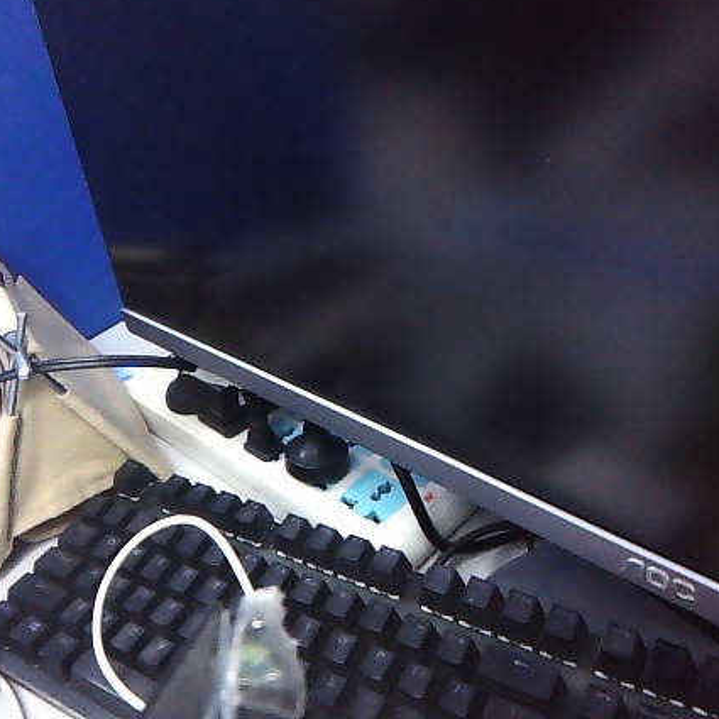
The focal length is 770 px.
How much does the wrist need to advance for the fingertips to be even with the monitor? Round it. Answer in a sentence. I'd say 15 centimeters.
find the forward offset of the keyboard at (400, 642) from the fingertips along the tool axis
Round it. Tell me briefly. 16 centimeters more.
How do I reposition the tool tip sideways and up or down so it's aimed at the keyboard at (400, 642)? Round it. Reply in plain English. 5 centimeters to the right and 22 centimeters down in the gripper frame.
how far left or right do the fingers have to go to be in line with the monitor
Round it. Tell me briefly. 5 centimeters to the right, approximately.
